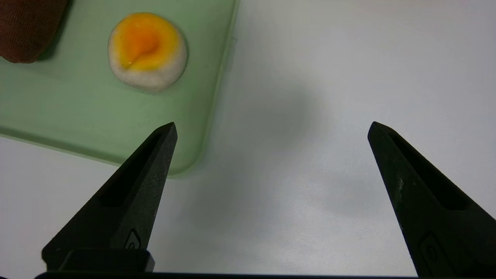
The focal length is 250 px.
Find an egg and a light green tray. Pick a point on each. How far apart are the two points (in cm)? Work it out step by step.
Egg: at (147, 45), depth ~ 20.8 cm
Light green tray: at (73, 111), depth ~ 24.6 cm
Difference in the image plane ~ 10.2 cm
Depth difference = 24.6 - 20.8 = 3.8 cm
Distance = sqrt(difference in the image plane**2 + depth difference**2) = sqrt(10.2**2 + 3.8**2) = 10.9 cm
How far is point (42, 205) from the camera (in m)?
0.249
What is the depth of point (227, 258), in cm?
23.3
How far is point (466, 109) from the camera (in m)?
0.218
